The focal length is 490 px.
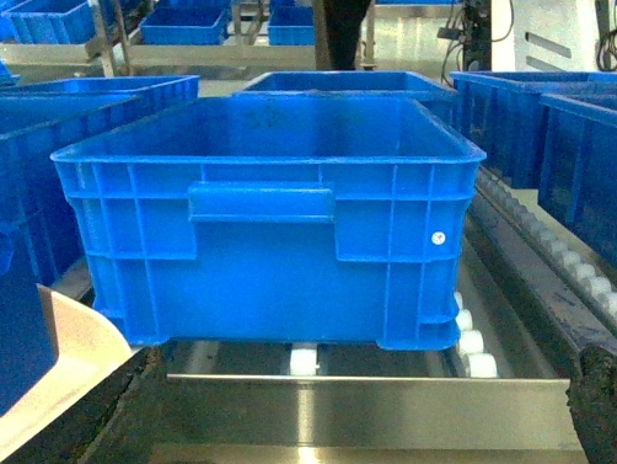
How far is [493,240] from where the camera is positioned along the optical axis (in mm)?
597

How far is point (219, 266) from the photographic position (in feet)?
1.267

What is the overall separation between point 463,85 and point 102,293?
2.851 ft

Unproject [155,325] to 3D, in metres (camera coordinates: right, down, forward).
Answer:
(-0.127, 0.078, 0.407)

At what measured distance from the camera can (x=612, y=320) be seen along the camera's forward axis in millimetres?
459

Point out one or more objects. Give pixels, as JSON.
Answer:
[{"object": "shelf rail", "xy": [371, 415]}]

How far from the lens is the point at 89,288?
474 millimetres

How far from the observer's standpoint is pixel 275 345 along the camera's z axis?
0.429m

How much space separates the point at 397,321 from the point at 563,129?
45.7 cm

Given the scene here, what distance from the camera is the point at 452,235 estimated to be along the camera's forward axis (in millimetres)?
374

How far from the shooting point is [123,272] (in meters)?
0.393

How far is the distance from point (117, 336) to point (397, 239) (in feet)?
0.683

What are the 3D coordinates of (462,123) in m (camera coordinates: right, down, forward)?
(0.331, -0.231, 1.052)

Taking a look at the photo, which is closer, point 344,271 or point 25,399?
point 25,399

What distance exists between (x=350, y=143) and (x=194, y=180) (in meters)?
0.441

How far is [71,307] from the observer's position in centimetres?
26.0

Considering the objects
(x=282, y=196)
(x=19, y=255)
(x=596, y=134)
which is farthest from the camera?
(x=596, y=134)
